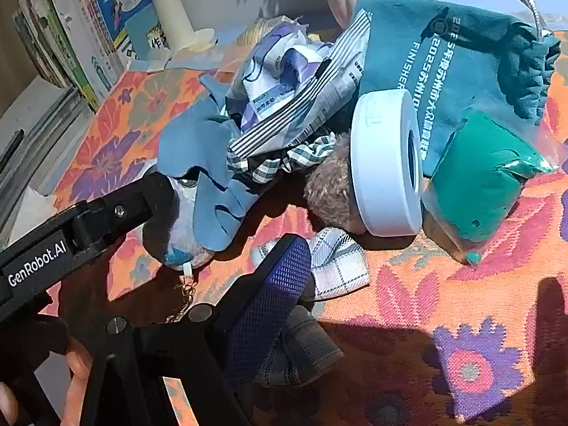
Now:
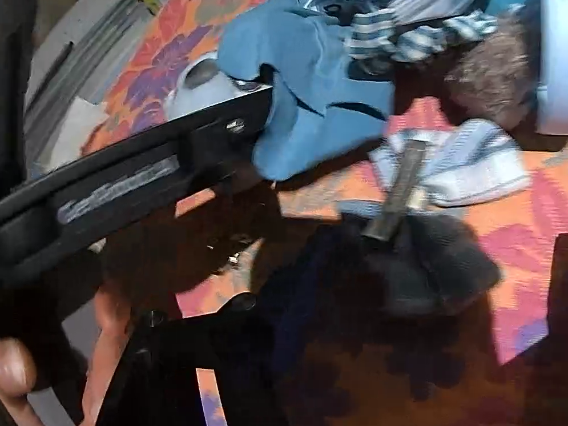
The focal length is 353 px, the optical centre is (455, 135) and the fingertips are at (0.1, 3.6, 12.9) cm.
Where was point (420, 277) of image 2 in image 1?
[282, 359]
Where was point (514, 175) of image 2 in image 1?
[358, 273]
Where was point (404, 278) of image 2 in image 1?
[271, 359]
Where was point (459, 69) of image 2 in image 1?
[306, 188]
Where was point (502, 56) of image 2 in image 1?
[331, 178]
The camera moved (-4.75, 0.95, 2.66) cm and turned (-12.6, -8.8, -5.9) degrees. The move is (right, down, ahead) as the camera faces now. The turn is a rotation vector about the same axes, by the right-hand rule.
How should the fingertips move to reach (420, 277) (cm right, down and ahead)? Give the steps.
In image 1: (282, 359)
Lens distortion: too large to triangulate
Estimated depth: about 11.2 cm
Right of the camera: about -1.2 cm
Down from the camera: about 4.8 cm
From the fingertips = (right, down, depth) - fingertips = (-1.2, 4.8, 11.2) - (0.1, 3.6, 12.9) = (-1.3, 1.2, -1.7) cm
Would the fingertips close on that exact spot? yes
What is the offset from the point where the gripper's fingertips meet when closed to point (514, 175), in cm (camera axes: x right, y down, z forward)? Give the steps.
In image 1: (358, 273)
Lens distortion: too large to triangulate
Estimated depth: about 13.3 cm
Right of the camera = (x - centre x) * depth / focal length = (514 - 455) * 13.3 / 353 = 2.2 cm
Down from the camera = (y - centre y) * depth / focal length = (175 - 135) * 13.3 / 353 = 1.5 cm
From the fingertips = (right, down, depth) - fingertips = (2.2, 1.5, 13.3) - (0.1, 3.6, 12.9) = (2.1, -2.1, 0.4) cm
Would the fingertips close on that exact spot? no
